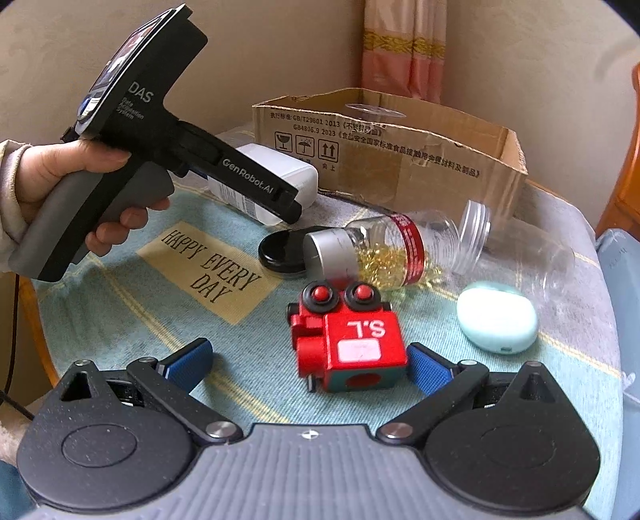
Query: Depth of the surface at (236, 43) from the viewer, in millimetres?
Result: That's 411 millimetres.
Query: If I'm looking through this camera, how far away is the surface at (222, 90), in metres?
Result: Roughly 0.446 metres.
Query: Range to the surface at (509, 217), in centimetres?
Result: 19.1 centimetres.
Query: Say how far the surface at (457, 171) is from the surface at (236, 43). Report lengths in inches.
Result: 18.6 inches
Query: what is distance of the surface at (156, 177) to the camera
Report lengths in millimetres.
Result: 169 millimetres.
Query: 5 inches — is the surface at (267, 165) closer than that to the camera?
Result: no
